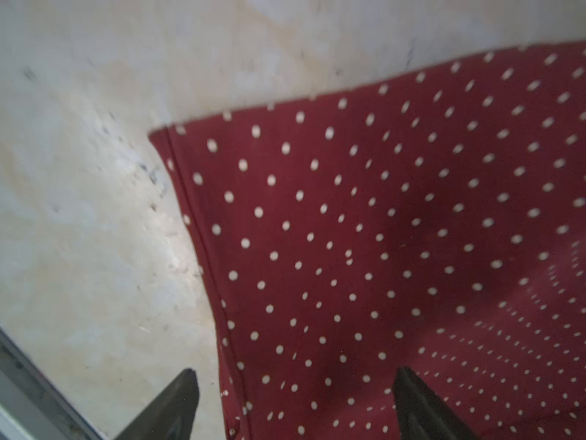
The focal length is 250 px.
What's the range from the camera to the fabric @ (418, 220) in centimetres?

12

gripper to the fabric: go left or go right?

right

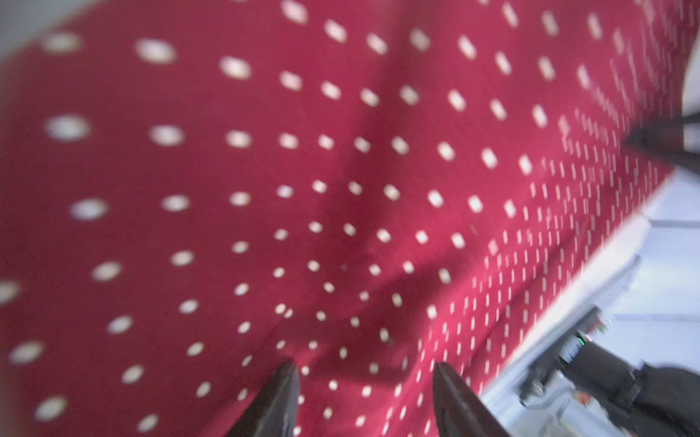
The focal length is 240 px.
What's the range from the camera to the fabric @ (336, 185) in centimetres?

9

